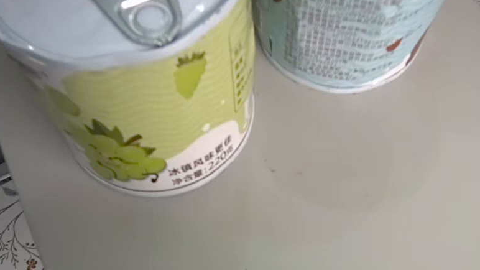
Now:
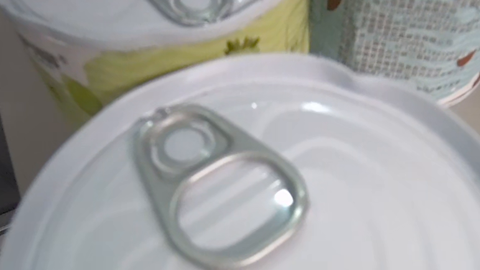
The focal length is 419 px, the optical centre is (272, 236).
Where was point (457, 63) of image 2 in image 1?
[387, 49]
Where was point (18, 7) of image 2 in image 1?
[3, 30]
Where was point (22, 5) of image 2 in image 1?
[6, 28]
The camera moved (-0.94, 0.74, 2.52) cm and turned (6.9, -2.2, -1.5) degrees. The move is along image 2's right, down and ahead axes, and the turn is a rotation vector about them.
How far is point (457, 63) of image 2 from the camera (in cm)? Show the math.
In image 1: (387, 49)
Lens distortion: small, but non-square pixels can throw off triangulation
Depth by eye ≈ 13.5 cm
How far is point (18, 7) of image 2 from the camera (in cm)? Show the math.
In image 1: (3, 30)
Lens distortion: small, but non-square pixels can throw off triangulation
Depth by eye ≈ 8.6 cm
